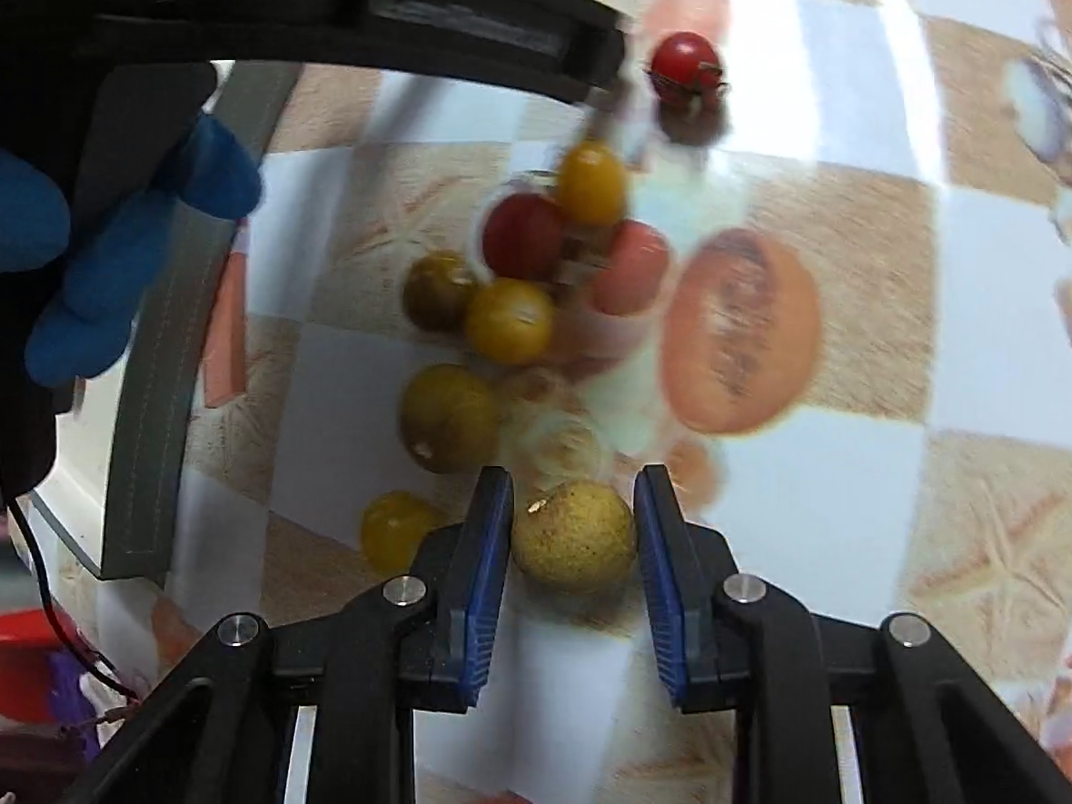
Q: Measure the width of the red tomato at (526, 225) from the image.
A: 2.0 cm
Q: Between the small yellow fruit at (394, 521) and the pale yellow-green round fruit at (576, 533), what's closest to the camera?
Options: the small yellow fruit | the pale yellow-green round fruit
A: the pale yellow-green round fruit
